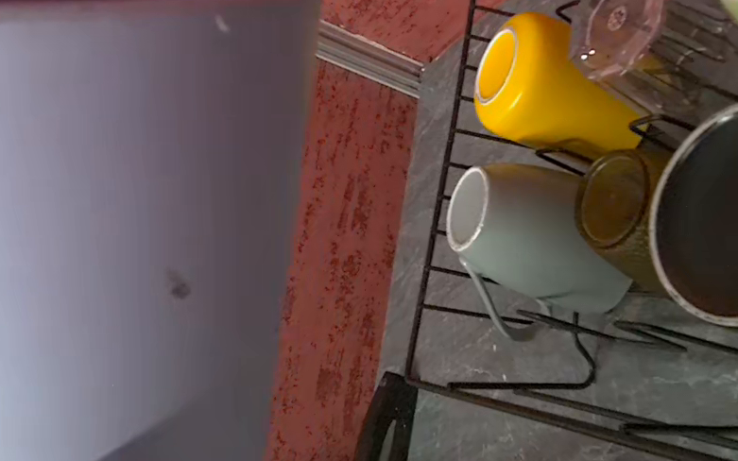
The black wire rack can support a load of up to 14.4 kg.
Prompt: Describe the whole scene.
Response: Several cups and glasses lie upside down or tilted on a black wire rack, which sits on a grey marbled surface. A mottled red surface runs beside it. A large, smooth, pale grey shape fills the left side of the view.

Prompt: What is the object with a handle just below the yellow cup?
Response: A pale grey-green mug

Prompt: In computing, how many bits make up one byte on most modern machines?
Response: Eight bits

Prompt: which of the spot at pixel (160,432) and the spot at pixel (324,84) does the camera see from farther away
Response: The spot at pixel (324,84).

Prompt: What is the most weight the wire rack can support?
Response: 14.4 kg

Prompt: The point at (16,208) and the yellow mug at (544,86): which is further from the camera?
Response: The yellow mug.

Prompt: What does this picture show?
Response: It shows a wire drying rack holding cups and glasses on a grey counter, with a big pale surface close by on the left.

